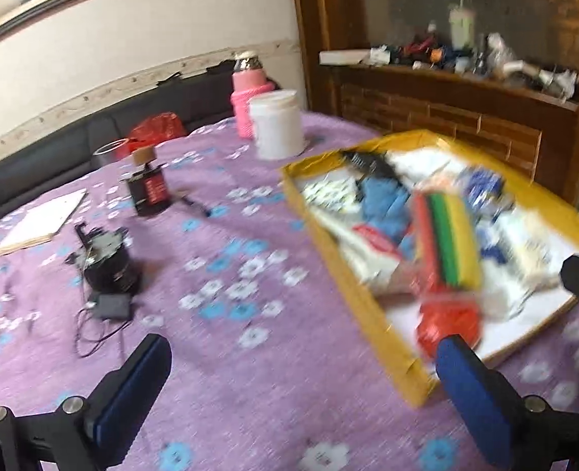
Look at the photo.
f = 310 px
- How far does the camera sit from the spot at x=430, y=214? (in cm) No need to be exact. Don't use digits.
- Twenty-one centimetres
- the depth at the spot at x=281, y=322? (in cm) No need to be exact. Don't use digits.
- Twenty-four centimetres
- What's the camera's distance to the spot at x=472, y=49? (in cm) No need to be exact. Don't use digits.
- Eighty-three centimetres
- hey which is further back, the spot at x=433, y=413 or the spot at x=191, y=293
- The spot at x=191, y=293
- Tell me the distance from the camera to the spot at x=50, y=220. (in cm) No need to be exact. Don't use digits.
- Forty-eight centimetres
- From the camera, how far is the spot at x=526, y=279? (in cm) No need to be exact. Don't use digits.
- Nineteen centimetres
